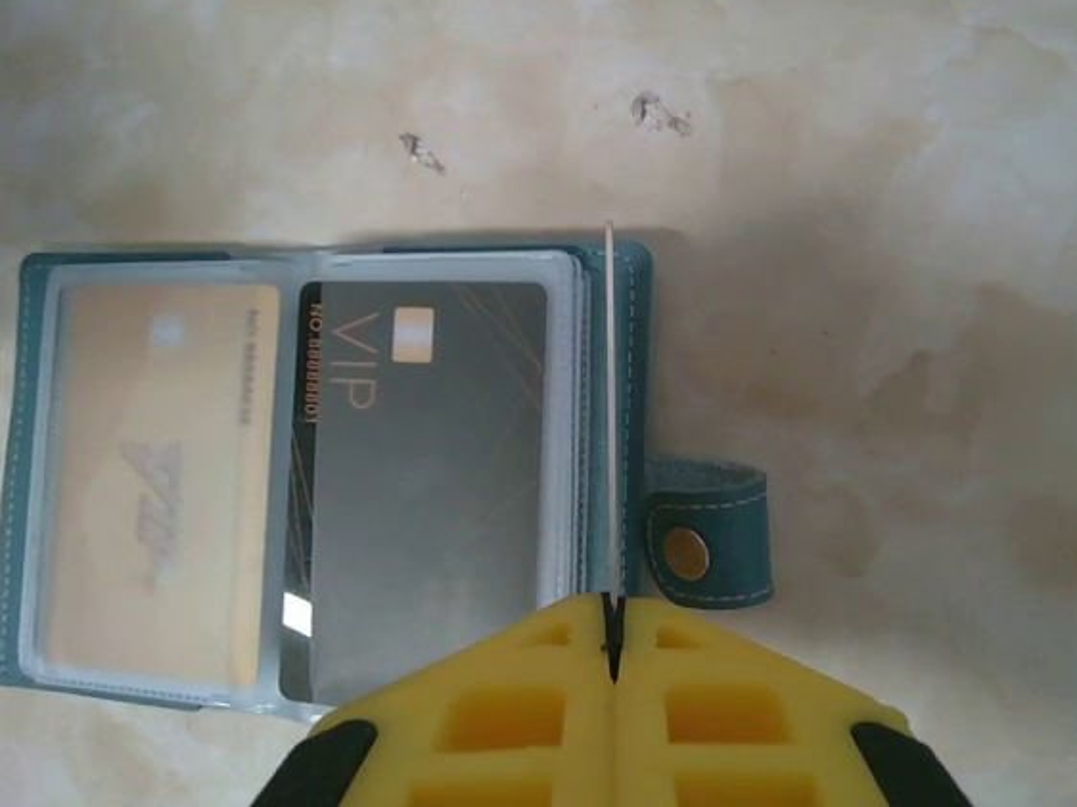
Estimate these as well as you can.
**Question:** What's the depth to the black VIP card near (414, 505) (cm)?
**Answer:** about 14.9 cm

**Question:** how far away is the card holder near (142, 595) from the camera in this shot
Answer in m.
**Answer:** about 0.164 m

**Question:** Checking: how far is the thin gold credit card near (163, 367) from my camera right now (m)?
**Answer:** about 0.166 m

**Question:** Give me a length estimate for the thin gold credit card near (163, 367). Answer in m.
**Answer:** about 0.086 m

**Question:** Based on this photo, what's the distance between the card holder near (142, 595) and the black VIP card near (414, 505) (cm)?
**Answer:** about 7.0 cm

